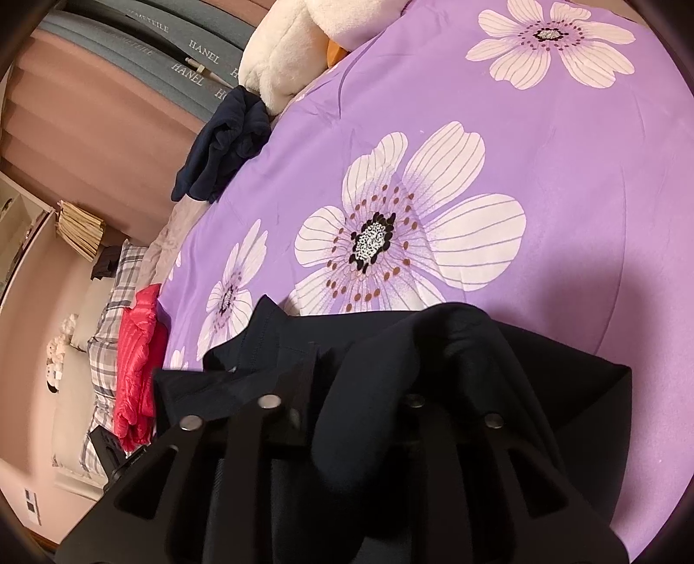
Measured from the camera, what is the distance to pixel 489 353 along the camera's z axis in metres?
0.09

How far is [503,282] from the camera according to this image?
12.2 cm

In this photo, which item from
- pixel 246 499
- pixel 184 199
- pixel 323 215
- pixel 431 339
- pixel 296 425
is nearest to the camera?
pixel 246 499

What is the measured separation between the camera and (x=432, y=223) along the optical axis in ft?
0.57

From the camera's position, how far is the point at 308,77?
425 mm

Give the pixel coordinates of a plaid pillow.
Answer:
(104, 347)

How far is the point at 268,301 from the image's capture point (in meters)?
0.24

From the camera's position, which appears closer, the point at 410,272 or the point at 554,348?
the point at 554,348

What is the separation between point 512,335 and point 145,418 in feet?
3.04

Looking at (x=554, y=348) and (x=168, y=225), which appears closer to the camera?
(x=554, y=348)

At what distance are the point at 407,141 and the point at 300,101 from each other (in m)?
0.27

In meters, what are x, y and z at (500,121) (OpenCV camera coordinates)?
(0.122, -0.127, 0.156)

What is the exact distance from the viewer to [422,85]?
0.820 feet

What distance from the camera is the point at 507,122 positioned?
0.15 meters

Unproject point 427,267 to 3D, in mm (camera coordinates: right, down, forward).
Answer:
(51, -10, 163)

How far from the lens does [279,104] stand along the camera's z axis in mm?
468

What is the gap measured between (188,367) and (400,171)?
522mm

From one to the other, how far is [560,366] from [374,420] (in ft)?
0.27
